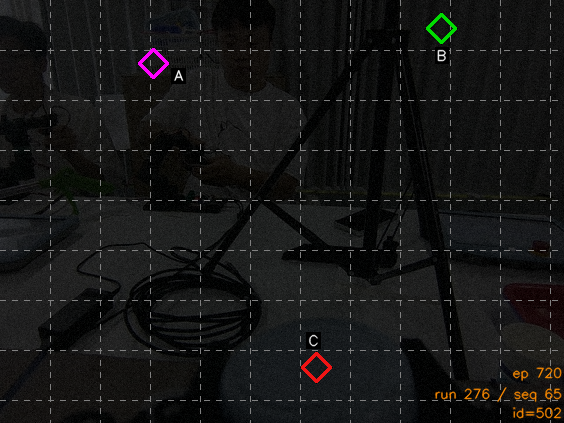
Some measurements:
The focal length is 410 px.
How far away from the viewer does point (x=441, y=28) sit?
approx. 9.6 ft
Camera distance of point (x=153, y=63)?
approx. 7.9 ft
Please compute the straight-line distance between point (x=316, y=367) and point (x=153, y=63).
approx. 8.5 ft
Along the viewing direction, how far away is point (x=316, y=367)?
approx. 0.4 ft
